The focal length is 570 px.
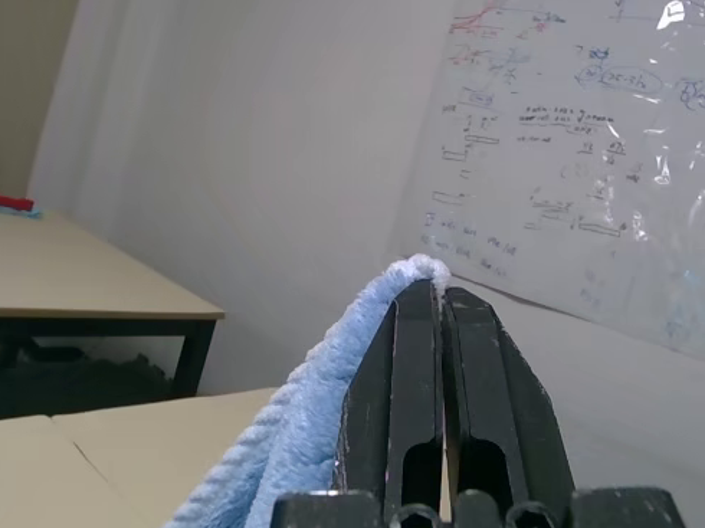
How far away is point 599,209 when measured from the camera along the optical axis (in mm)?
1256

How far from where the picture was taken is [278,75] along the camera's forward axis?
1.872m

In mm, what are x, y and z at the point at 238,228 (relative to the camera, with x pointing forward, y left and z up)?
(1917, 383, 121)

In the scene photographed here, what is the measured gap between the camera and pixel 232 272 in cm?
191.3

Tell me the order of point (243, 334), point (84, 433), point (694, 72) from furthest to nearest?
1. point (243, 334)
2. point (694, 72)
3. point (84, 433)

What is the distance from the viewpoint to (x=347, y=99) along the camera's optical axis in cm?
169.8

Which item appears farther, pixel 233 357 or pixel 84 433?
pixel 233 357

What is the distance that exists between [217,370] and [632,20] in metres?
1.571

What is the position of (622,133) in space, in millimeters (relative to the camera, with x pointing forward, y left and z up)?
(1244, -610, 296)

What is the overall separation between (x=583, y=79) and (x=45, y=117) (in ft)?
6.683

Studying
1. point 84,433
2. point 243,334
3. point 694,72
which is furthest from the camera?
point 243,334

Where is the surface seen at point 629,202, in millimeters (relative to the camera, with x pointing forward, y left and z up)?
(1223, -614, 137)

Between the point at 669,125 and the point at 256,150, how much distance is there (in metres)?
1.235

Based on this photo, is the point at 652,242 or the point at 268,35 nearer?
the point at 652,242

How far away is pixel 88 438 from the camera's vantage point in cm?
72.2

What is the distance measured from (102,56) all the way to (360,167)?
1337 mm

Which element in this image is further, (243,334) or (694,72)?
(243,334)

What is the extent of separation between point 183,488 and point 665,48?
4.197 feet

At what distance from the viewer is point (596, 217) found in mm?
1259

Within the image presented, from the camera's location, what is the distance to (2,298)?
3.696 ft

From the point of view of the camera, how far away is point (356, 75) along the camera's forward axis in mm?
1688

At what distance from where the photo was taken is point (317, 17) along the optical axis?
179.7 cm

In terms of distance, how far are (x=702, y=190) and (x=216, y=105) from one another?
61.61 inches
